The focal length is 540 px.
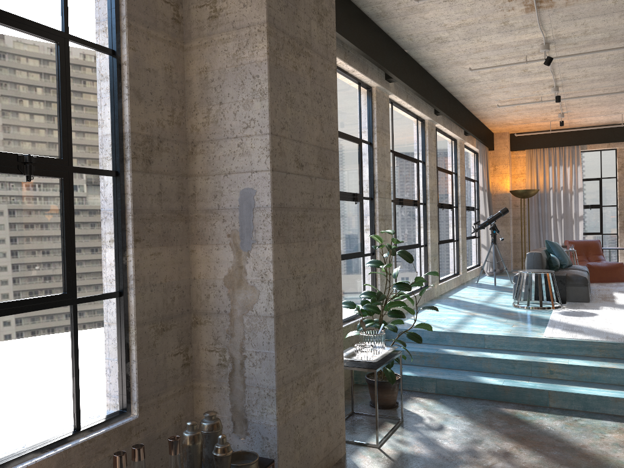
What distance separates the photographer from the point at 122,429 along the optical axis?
272cm

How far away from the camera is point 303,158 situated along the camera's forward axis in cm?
328

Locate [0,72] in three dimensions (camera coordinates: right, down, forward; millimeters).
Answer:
(-1299, -673, 2256)

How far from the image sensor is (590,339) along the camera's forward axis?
5123 mm

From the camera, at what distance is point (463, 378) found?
16.4 ft

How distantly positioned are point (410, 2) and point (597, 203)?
29.8 feet

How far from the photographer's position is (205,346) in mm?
3170

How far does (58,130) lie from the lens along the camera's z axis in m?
2.50

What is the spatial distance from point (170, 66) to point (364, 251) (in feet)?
11.0

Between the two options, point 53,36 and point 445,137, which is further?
point 445,137

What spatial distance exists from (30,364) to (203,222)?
1184 millimetres

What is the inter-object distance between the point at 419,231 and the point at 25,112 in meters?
6.18

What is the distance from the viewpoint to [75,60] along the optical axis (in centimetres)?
259

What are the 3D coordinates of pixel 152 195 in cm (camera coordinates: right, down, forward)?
(-87, -21, 293)

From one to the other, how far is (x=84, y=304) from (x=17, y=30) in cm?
126

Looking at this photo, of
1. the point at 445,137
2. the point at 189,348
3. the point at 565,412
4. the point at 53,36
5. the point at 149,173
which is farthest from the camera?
the point at 445,137

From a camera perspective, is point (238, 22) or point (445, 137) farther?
point (445, 137)

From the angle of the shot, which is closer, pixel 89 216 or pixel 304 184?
pixel 89 216

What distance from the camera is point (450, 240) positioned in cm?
956

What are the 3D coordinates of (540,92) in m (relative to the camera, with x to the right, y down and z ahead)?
(3.69, -2.28, 8.72)

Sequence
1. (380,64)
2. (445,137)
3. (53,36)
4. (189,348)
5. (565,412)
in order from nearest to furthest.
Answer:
(53,36) < (189,348) < (565,412) < (380,64) < (445,137)

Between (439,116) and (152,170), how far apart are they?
645 cm

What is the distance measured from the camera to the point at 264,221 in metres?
2.97
